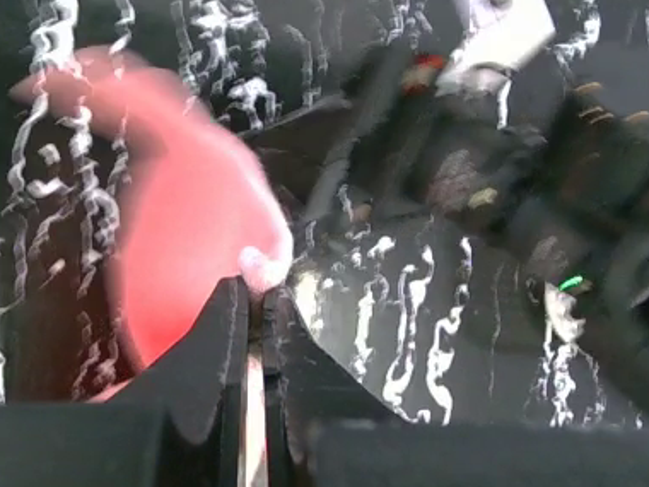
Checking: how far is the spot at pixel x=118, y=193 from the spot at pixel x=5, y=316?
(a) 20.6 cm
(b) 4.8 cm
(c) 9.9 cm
(c) 9.9 cm
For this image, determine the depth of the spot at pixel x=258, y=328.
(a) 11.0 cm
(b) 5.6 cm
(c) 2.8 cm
(a) 11.0 cm
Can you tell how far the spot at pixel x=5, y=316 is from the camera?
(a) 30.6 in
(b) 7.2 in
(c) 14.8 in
(c) 14.8 in
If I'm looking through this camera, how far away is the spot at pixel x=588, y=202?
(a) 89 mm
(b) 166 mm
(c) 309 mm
(c) 309 mm
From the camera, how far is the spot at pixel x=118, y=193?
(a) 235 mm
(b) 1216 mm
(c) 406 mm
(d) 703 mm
(c) 406 mm
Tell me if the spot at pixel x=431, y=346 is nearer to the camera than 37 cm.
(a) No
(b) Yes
(a) No
